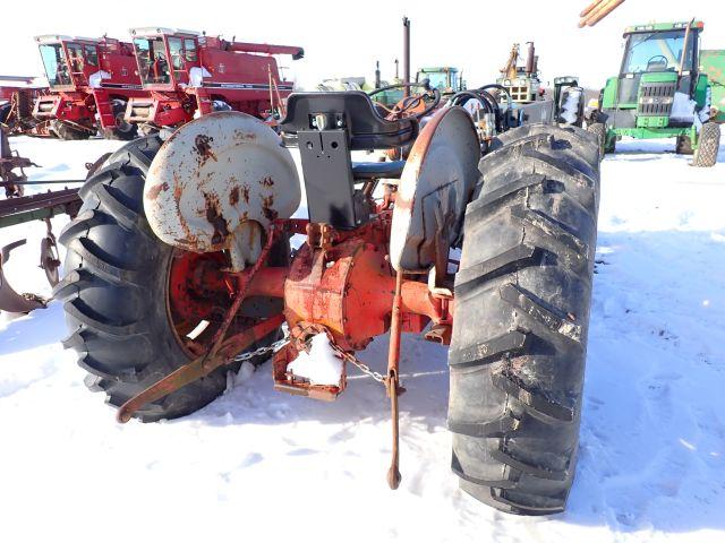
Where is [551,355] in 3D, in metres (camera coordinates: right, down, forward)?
(0.58, 0.26, 1.60)

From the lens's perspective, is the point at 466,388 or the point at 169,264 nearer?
the point at 466,388

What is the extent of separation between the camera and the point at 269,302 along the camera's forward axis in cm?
294

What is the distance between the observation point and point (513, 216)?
173 centimetres

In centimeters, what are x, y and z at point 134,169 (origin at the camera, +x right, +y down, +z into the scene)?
(-107, -48, 244)

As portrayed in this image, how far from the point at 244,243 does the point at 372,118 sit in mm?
903

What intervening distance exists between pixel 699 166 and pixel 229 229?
10581 mm

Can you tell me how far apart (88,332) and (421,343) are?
1952mm

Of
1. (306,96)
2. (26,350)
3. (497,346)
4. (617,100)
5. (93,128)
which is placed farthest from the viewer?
(93,128)

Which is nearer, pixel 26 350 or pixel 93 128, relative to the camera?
pixel 26 350

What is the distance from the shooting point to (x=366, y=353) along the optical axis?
3.30 metres

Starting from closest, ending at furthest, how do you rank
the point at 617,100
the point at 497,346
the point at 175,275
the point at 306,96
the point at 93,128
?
the point at 497,346 < the point at 306,96 < the point at 175,275 < the point at 617,100 < the point at 93,128

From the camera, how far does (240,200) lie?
2.51 m

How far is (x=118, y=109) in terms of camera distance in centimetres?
1780

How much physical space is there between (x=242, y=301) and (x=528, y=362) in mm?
1657

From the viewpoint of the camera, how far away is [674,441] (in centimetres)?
242

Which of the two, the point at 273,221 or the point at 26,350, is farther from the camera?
the point at 26,350

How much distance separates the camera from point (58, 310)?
4.23m

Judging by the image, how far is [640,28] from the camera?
11.7 metres

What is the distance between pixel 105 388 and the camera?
2434 mm

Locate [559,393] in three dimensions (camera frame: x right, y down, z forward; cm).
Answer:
(61, 38, 161)

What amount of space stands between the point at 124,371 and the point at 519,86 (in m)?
8.22

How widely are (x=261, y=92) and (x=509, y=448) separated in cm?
1957
